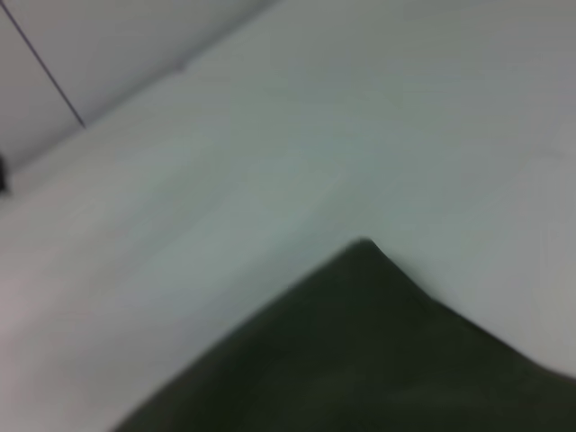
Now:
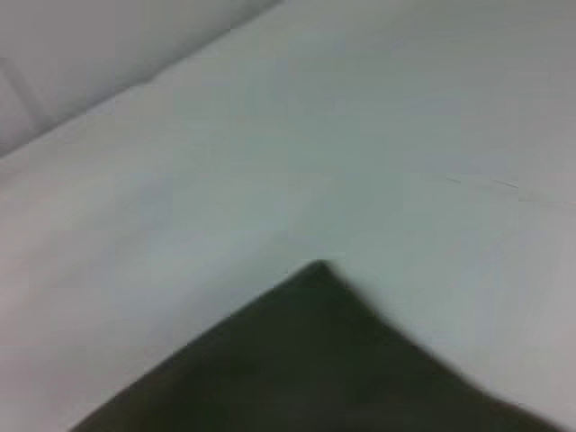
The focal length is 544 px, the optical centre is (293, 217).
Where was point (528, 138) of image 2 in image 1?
out of view
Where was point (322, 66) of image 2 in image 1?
[370, 45]
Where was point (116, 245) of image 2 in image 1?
[180, 241]
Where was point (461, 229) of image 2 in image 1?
[533, 206]
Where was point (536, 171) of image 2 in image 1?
out of view
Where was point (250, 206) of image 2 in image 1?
[308, 196]
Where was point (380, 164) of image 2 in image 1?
[439, 143]
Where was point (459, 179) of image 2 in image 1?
[527, 154]
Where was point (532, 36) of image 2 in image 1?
out of view
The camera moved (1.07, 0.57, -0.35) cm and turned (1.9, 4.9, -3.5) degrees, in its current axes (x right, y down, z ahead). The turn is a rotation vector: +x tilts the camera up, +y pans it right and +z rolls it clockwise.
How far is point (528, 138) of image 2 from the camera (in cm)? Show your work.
Match in image 1: out of view, so can't triangulate
Depth ~ 44.8 cm
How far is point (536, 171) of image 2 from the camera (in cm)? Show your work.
Match in image 1: out of view, so can't triangulate
Depth ~ 41.4 cm
